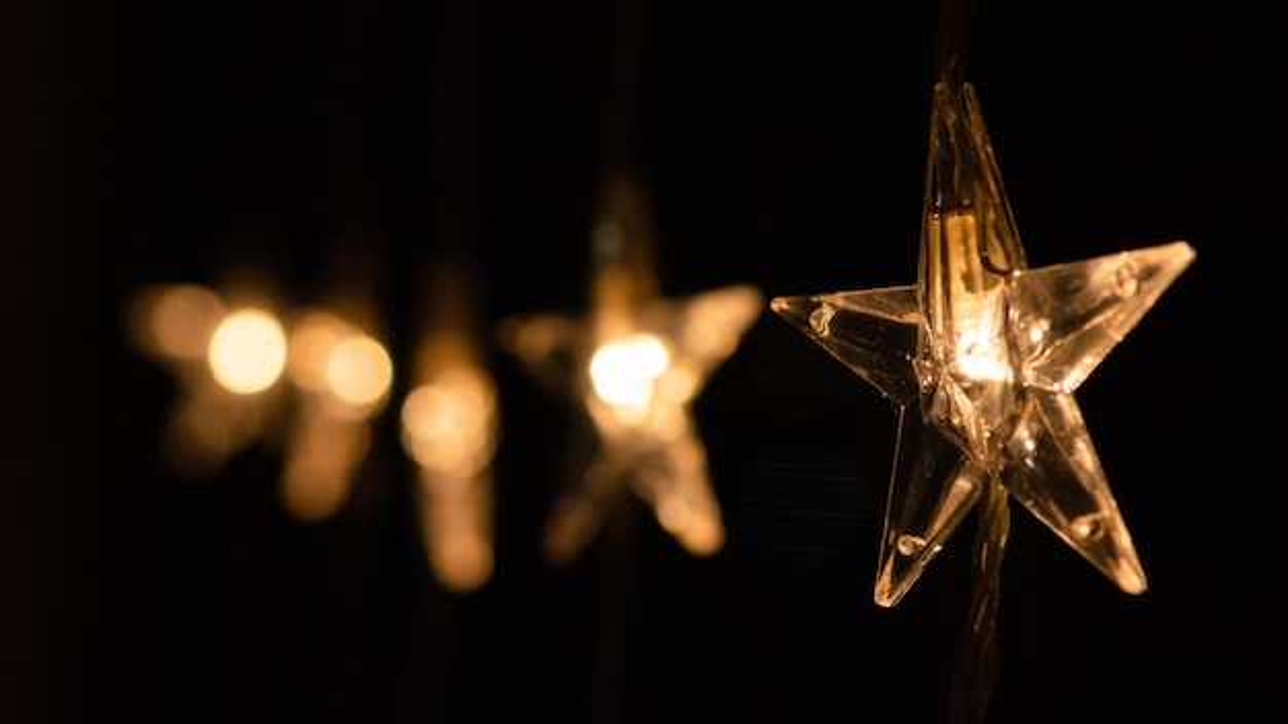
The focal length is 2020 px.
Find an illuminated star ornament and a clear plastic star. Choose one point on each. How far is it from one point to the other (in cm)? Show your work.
Illuminated star ornament: pixel (634, 385), depth ≈ 31.9 cm
Clear plastic star: pixel (990, 363), depth ≈ 24.5 cm
Gap across the image ≈ 4.4 cm
Depth gap = 31.9 - 24.5 = 7.4 cm
Straight-line distance = √(gap across the image² + depth gap²) = √(4.4² + 7.4²) = 8.6 cm
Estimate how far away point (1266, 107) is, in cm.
26.7
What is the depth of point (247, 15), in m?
0.38
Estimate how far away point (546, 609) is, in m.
0.35
